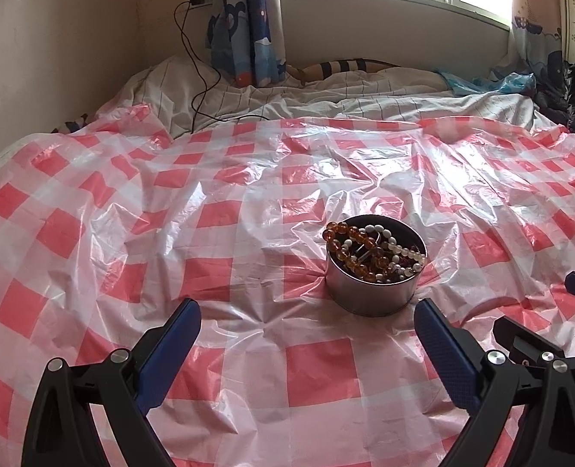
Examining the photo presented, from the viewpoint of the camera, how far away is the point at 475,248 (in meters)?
0.260

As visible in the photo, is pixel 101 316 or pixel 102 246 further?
pixel 102 246

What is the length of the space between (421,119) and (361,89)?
27.0cm

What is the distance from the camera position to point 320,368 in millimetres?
195

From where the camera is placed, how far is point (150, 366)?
2.77 inches

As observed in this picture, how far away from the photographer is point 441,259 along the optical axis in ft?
0.850

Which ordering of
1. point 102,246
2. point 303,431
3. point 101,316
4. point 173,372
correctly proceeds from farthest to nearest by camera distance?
point 102,246 > point 101,316 > point 303,431 > point 173,372

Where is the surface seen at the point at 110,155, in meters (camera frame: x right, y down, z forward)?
(-0.320, -0.135, 0.384)

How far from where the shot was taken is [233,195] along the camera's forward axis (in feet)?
1.259

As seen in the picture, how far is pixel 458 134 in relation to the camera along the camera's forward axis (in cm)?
51.2

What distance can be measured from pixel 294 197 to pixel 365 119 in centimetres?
37.0

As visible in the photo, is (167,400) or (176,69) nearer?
(167,400)

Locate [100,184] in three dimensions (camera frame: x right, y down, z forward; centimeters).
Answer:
(-28.2, -7.1, 32.3)

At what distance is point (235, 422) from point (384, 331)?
0.144 metres

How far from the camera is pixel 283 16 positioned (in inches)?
30.03

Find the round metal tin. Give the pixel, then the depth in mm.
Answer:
(370,289), 213 mm

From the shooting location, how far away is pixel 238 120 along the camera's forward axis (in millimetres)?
640

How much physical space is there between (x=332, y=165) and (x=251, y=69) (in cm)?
55.0
